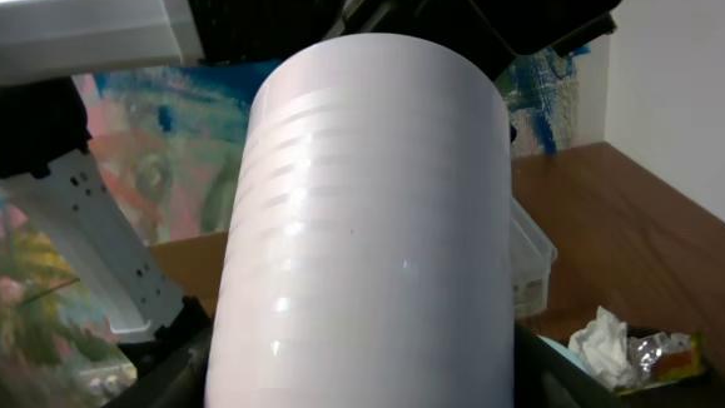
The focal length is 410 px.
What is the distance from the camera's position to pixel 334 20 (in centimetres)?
21.9

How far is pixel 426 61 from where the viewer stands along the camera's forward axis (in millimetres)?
87

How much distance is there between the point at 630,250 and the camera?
1.970 feet

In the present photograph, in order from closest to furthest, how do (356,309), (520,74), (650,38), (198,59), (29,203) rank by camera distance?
(356,309), (198,59), (29,203), (650,38), (520,74)

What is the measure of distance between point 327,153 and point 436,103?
25mm

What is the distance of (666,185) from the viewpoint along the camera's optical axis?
28.42 inches

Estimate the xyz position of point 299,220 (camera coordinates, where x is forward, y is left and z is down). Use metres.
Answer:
(0.077, 0.012, 0.003)

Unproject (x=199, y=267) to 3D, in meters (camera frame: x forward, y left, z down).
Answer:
(0.940, 0.376, 0.147)

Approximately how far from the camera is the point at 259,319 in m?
0.073

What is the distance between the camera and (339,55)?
0.287ft

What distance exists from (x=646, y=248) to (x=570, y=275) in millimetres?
129

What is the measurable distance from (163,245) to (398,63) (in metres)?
1.138

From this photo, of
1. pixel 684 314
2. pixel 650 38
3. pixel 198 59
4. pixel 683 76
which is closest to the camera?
pixel 198 59

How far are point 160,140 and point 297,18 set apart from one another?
2.882ft

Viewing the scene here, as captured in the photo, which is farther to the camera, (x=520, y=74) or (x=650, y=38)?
(x=520, y=74)

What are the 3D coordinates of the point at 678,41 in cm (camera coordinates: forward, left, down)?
(63.8, -50.1, -25.7)

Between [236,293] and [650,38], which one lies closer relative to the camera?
[236,293]

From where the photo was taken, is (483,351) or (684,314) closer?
(483,351)

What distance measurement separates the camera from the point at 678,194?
693 millimetres

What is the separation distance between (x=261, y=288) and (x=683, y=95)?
0.809 m

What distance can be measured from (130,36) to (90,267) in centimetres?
22.8

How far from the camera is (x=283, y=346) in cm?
6.9

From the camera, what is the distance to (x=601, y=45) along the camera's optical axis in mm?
827
